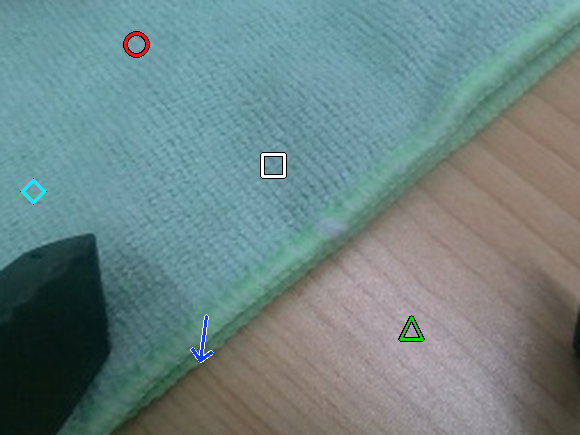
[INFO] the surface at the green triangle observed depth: 3.9 in
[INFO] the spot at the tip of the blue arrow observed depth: 3.8 in
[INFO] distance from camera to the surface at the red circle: 4.9 in
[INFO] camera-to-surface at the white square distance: 4.3 in
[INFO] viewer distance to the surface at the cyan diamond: 4.3 in
